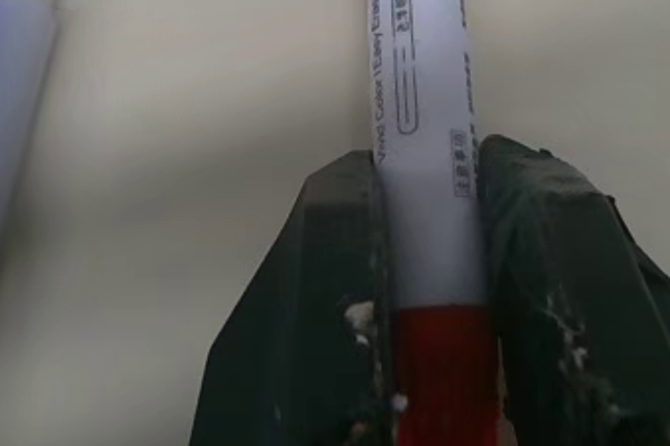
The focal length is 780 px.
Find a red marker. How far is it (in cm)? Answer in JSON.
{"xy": [418, 38], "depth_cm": 10.1}
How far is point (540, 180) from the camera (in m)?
0.08
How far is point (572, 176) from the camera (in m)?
0.09
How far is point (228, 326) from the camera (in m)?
0.07
